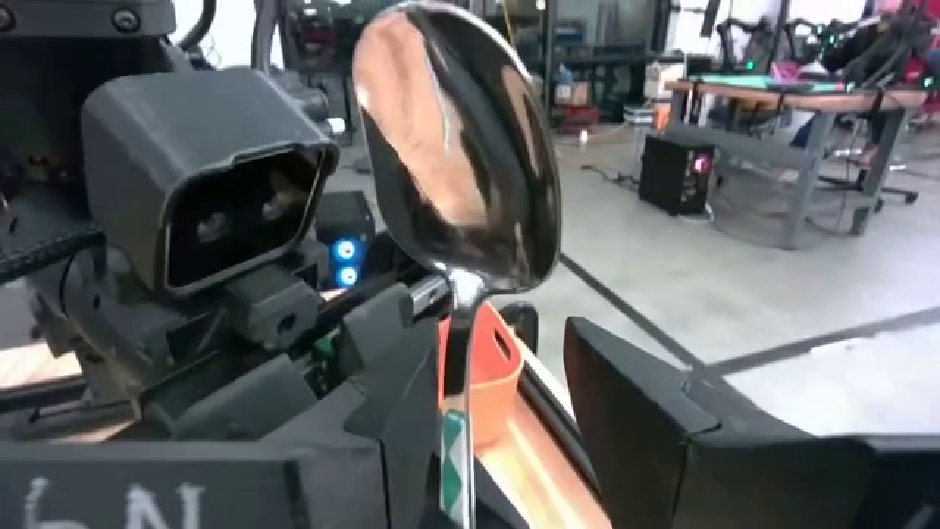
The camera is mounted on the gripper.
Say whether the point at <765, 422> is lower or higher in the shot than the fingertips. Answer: lower
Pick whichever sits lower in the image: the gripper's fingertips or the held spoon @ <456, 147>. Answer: the gripper's fingertips
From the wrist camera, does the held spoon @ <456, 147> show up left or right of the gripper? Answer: left
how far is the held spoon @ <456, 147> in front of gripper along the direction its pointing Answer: 4.0 cm
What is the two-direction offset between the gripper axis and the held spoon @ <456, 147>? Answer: left: 1.4 cm, up: 3.8 cm
